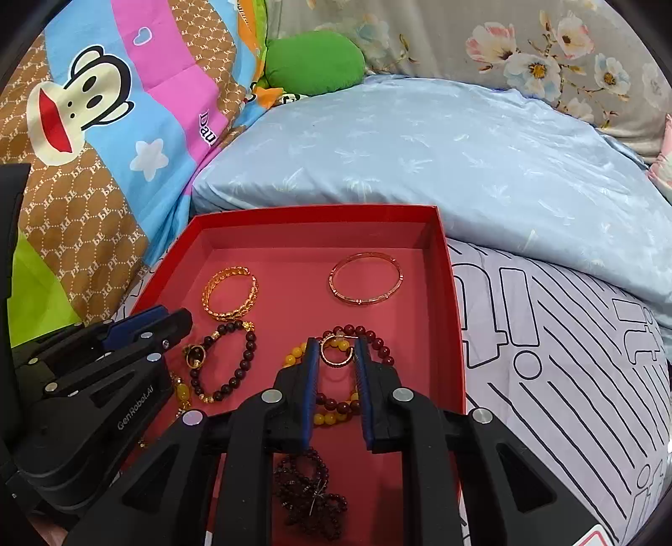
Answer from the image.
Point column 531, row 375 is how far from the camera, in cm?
About 14.1 cm.

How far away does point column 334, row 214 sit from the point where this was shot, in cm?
That's 21.8 cm.

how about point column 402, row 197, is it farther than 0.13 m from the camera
Yep.

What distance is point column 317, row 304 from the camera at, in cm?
Somewhere near 20.9 cm.

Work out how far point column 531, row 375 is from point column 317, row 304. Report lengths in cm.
My estimate is 17.8 cm.

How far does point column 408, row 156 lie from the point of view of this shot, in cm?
It's 29.1 cm away.

